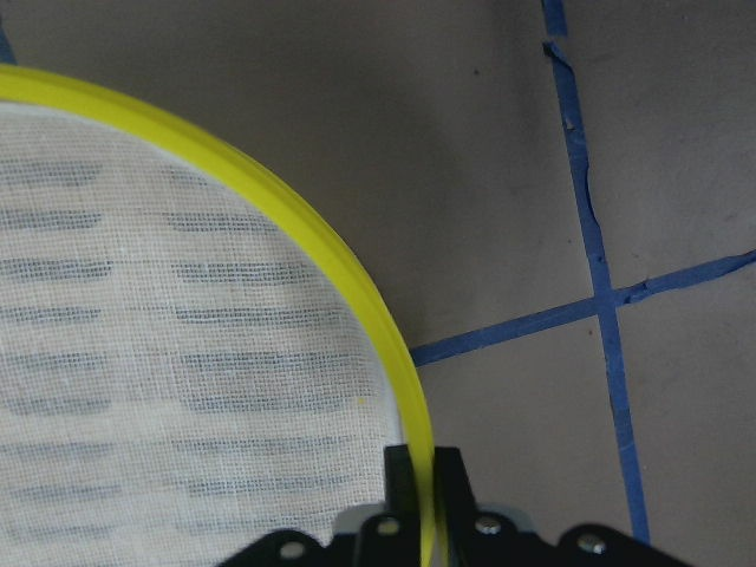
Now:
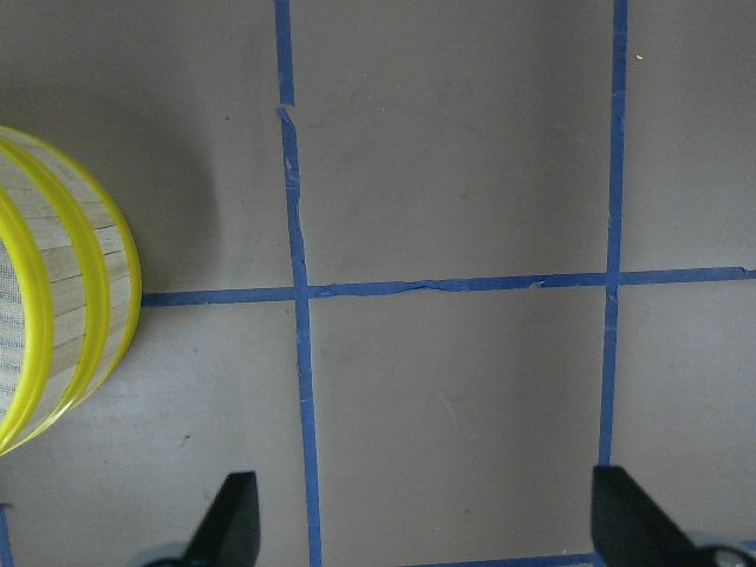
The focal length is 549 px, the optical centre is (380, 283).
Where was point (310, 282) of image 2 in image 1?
[615, 285]
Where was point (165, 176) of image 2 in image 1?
[401, 176]
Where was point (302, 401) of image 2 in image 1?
[622, 449]
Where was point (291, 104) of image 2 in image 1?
[562, 34]
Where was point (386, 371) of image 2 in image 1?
[724, 383]
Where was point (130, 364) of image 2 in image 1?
hidden
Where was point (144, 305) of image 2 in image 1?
hidden
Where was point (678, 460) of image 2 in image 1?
out of view
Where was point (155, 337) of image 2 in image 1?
hidden
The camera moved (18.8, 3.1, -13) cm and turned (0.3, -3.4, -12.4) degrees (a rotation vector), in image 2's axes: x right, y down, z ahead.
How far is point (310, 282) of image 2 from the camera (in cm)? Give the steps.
Match in image 1: (615, 285)
Lens distortion: small
With the camera's turn undone = (615, 285) rotated by (-0.3, 3.4, 12.4) degrees = (648, 343)
Parallax in x = 648 - 310 = 338 px
Pixels from centre = 648 - 380 = 268 px
Depth = (focal length * move right - pixels from centre * move ahead) / parallax = (549 * 18.8 - 268 * (-13)) / 338 = (10321.2 - (-3484)) / 338 = 13805.2 / 338 = 40.8 cm
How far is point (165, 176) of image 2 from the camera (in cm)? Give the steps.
Match in image 1: (401, 176)
Lens distortion: small
With the camera's turn undone = (401, 176) rotated by (-0.3, 3.4, 12.4) degrees = (456, 189)
Parallax in x = 456 - 165 = 291 px
Pixels from centre = 456 - 380 = 76 px
Depth = (focal length * move right - pixels from centre * move ahead) / parallax = (549 * 18.8 - 76 * (-13)) / 291 = (10321.2 - (-988)) / 291 = 11309.2 / 291 = 38.9 cm
